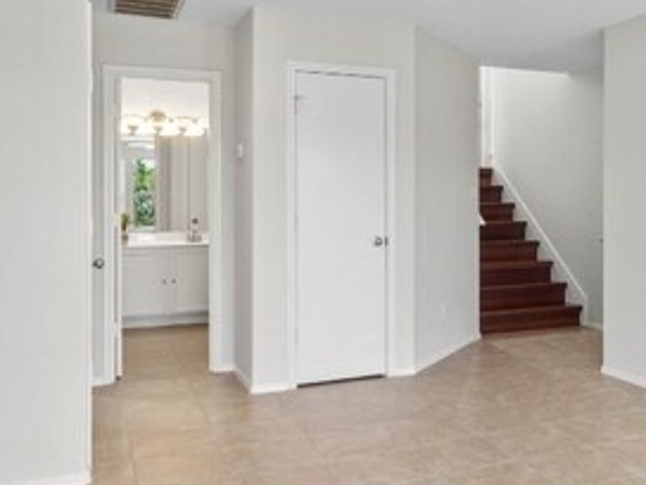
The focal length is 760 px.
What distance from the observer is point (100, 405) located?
5103 mm

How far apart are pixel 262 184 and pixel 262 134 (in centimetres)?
32

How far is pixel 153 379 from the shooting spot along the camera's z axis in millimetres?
5732

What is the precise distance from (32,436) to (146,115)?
18.6 feet

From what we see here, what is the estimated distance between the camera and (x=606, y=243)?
17.2 feet

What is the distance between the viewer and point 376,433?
417cm

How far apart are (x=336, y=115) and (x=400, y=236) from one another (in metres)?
0.95

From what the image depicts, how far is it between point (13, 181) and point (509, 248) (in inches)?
215

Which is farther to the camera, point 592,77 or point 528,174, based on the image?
point 528,174

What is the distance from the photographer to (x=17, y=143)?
3.55m

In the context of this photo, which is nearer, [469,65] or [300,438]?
[300,438]

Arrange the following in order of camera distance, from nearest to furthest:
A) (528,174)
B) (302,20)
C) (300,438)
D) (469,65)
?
(300,438) < (302,20) < (469,65) < (528,174)

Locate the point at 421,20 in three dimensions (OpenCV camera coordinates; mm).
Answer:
(700, -1541, 5248)

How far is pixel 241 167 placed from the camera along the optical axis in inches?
218

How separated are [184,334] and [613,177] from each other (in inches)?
171

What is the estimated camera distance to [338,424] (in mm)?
4370

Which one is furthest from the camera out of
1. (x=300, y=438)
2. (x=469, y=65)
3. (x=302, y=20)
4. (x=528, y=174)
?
(x=528, y=174)

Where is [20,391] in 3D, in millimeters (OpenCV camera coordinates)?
(-1257, 637, 3581)

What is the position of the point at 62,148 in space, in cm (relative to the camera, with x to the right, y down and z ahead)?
(-109, -41, 358)

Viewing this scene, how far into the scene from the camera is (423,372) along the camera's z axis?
5.52 m

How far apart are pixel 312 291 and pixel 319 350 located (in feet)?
1.35

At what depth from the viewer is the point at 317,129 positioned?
5.21m

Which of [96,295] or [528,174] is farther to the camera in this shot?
[528,174]
